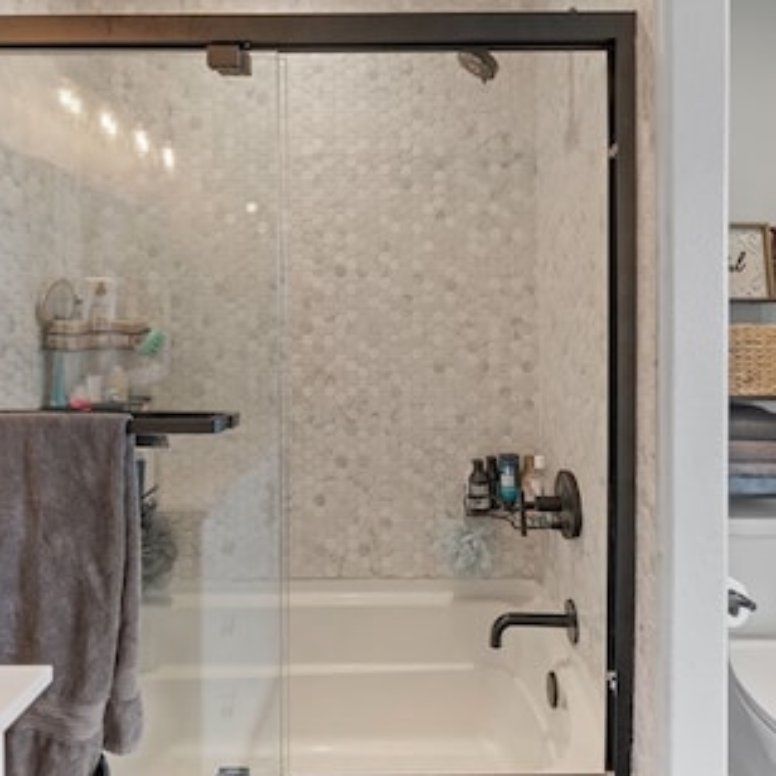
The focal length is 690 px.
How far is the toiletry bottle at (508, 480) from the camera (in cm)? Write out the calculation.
Opposite edges: (508, 453), (509, 508)
True size: about 17.1 cm
Apparent size = sqrt((509 - 508)^2 + (508 - 453)^2) = 55 px
Distance = focal length * true size / apparent size = 690 * 17.1 / 55 = 214.5 cm
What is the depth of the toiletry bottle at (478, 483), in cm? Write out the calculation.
Opposite edges: (479, 458), (479, 516)
True size: about 18.5 cm
Apparent size = 516 - 458 = 58 px
Distance = focal length * true size / apparent size = 690 * 18.5 / 58 = 220.1 cm
